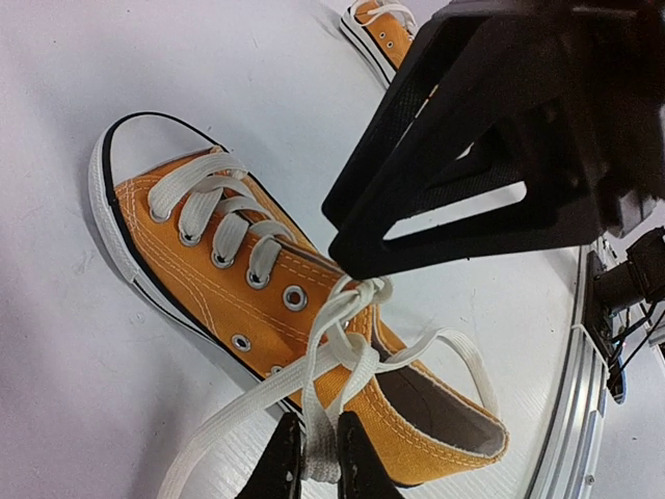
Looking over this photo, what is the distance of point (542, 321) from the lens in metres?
0.320

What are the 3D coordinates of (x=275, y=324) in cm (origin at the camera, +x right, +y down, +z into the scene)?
(-1.8, 3.1, 13.3)

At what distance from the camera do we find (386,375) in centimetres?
13.3

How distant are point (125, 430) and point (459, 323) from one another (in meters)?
0.234

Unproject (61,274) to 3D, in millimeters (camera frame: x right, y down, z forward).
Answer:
(-129, 16, 141)

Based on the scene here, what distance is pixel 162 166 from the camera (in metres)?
0.148

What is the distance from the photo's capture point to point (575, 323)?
351 mm

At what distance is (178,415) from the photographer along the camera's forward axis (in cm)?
14.0

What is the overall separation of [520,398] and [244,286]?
0.255 meters

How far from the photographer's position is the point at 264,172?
23.7cm

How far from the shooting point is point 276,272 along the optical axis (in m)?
0.136

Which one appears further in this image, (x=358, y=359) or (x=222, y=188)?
(x=222, y=188)

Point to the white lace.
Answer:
(348, 353)

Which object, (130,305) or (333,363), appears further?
(130,305)

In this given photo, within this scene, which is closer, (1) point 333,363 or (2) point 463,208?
(1) point 333,363

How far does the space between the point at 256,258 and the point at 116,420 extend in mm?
98

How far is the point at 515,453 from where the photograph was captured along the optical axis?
0.218m
